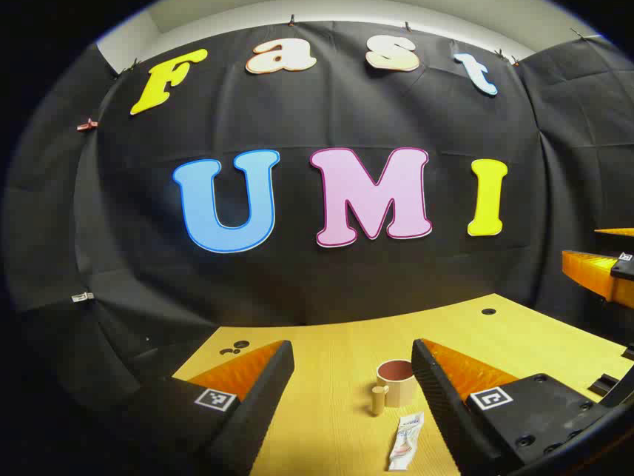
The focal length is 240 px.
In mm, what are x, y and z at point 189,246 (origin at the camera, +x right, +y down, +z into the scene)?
(-406, 30, 670)

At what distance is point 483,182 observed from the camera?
24.14 inches

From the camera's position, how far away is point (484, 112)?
1.861 ft

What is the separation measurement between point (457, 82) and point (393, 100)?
30.2cm

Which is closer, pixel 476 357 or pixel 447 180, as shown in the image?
pixel 476 357

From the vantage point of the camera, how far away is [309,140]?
619 mm

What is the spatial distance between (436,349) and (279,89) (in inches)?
30.78

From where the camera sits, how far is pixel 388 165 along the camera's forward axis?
0.630 metres

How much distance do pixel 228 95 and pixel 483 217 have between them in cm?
94.5

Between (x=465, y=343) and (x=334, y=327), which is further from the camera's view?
(x=334, y=327)

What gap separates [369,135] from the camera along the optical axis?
61.4cm

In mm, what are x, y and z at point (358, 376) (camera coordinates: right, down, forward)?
(83, 365, 456)

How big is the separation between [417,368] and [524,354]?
1.829 feet

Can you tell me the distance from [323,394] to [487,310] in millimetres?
623

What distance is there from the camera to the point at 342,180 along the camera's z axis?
64.0 centimetres

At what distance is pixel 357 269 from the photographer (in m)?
0.683

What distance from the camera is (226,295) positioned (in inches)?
27.94

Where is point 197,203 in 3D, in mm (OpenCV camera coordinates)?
(-362, -117, 643)

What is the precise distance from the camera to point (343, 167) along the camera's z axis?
0.634m

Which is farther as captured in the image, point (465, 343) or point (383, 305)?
point (383, 305)

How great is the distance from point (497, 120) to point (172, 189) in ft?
3.753
